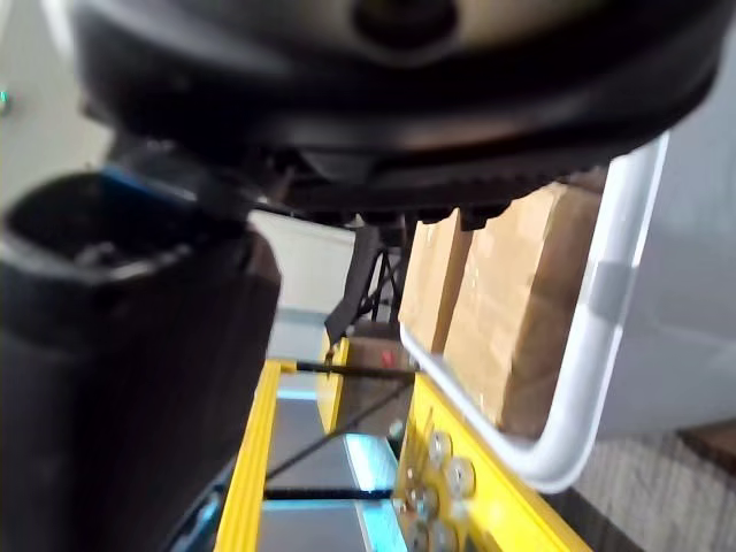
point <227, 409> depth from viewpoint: 6.0 centimeters.
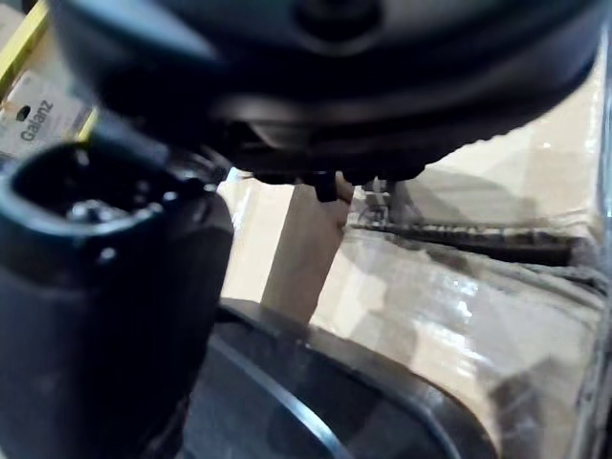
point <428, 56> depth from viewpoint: 4.6 centimeters.
